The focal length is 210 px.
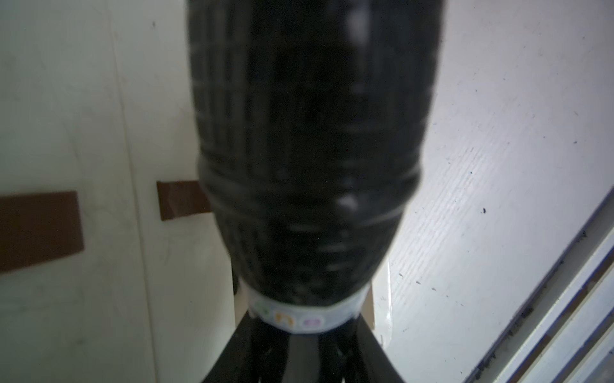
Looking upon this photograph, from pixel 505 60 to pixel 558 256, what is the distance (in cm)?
17.8

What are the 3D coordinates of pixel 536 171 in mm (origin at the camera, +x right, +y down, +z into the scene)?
(215, -15, 198)

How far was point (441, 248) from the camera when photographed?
22.0 centimetres

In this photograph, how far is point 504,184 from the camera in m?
0.204

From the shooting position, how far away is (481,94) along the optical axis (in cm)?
20.2

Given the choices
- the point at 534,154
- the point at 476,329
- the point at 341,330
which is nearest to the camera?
the point at 341,330

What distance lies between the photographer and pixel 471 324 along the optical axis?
8.68 inches

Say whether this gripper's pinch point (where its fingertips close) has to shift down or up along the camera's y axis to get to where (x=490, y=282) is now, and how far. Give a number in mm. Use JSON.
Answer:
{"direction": "down", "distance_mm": 37}

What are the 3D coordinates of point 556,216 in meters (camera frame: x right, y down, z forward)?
(0.234, 0.024, 0.198)

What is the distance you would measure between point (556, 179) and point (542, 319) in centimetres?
12.7

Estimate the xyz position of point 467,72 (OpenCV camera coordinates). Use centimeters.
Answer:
(15.4, -10.3, 20.3)

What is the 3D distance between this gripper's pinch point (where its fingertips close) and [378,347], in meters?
0.037

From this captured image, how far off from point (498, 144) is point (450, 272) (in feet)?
0.412

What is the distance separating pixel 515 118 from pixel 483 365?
23.3cm

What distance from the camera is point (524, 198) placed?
0.662 ft

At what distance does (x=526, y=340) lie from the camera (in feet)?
0.697

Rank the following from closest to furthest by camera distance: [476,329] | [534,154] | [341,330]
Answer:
1. [341,330]
2. [534,154]
3. [476,329]

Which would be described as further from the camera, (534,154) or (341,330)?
(534,154)

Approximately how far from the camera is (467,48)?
0.201 m

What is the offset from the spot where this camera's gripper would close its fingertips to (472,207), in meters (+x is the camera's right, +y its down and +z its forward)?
(0.166, -0.033, 0.116)

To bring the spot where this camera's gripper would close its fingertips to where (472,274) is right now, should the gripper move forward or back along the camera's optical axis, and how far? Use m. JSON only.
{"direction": "forward", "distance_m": 0.121}

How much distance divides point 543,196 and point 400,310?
169mm

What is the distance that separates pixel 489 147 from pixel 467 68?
0.239 ft

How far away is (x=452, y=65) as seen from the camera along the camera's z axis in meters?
0.204

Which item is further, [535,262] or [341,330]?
[535,262]

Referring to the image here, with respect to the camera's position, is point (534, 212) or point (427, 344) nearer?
point (534, 212)

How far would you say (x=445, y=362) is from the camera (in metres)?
0.228
